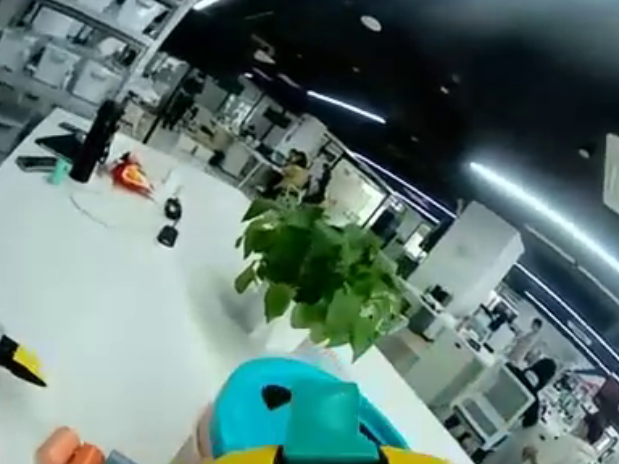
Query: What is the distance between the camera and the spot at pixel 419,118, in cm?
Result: ~413.3 centimeters.
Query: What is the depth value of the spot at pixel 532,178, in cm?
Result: ~310.8 centimeters.
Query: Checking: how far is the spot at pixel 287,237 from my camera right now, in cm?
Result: ~60.3 centimeters.
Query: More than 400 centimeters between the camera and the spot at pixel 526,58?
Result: No.
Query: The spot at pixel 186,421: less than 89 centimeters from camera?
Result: Yes.
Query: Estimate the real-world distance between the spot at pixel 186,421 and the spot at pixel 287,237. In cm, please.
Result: ~35.1 centimeters.
